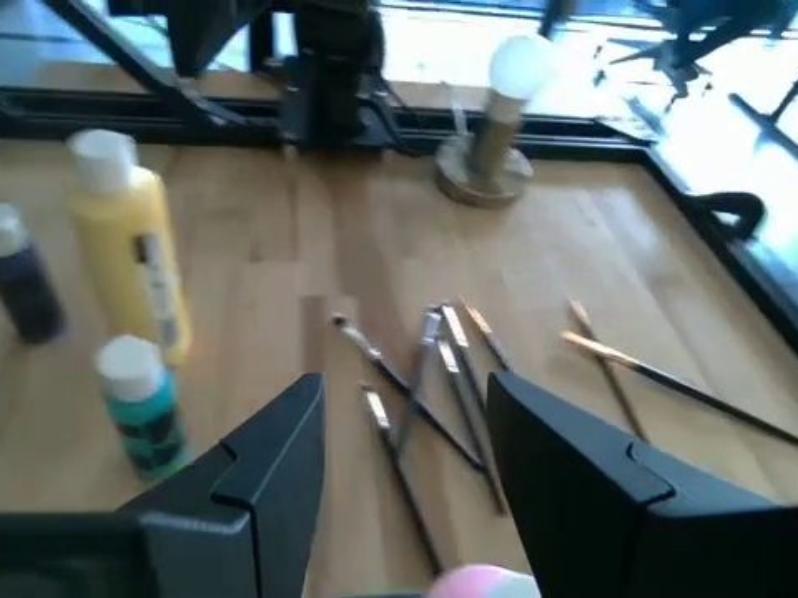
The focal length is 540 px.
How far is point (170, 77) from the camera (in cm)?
52.8
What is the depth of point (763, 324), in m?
0.47
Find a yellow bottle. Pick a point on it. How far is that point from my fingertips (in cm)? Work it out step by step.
Where the fingertips would meet: at (417, 390), depth ≈ 10.9 cm
Yellow bottle: at (118, 210), depth ≈ 27.7 cm
Forward = object depth − fingertip depth = 27.7 − 10.9 = 16.8 cm
Right of the fingertips ≈ -13.8 cm
Down from the fingertips ≈ -6.4 cm
Distance = √(forward² + right² + down²) = √(16.8² + (-13.8)² + (-6.4)²) = 22.7 cm
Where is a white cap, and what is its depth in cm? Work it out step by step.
Pixel: (105, 148)
Edges: (103, 130), (103, 195)
Size in the image = 195 − 130 = 65 px
Real size ≈ 3.3 cm
Depth = focal length × real size / size in the image = 540 × 3.3 / 65 = 27.4 cm
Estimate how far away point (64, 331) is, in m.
0.39
